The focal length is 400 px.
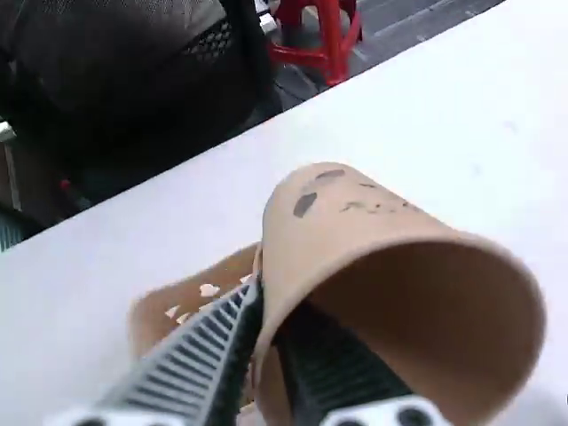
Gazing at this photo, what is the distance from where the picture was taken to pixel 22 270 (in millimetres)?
447

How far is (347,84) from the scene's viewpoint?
0.50 metres

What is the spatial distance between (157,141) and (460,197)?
54.4cm

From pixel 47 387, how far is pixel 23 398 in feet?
0.08

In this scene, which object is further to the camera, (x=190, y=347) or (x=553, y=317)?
(x=553, y=317)

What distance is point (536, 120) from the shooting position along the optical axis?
422 millimetres

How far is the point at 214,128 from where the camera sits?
763 millimetres

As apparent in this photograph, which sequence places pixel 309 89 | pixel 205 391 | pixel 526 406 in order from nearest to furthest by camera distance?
pixel 205 391, pixel 526 406, pixel 309 89

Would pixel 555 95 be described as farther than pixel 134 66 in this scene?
No

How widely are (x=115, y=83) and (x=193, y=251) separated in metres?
0.36

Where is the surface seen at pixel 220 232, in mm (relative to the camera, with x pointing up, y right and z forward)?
(-20, -65, 423)

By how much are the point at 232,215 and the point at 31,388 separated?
0.25 metres

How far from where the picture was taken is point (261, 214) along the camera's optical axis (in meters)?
0.43

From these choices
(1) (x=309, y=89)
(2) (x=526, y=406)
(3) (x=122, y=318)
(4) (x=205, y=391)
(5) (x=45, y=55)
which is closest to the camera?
(4) (x=205, y=391)

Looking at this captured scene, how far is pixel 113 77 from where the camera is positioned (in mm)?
615

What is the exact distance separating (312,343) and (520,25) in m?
0.56

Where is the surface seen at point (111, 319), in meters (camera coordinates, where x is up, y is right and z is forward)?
(-0.103, -0.167, 0.394)

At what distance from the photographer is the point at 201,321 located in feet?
0.35

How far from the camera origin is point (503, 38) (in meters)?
0.49

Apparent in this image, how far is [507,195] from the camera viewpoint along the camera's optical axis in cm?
38.7

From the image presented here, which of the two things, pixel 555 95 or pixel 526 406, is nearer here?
pixel 526 406

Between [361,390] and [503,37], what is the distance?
21.22 inches

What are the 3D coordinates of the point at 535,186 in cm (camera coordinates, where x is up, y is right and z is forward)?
(2.6, 24.3, 38.5)
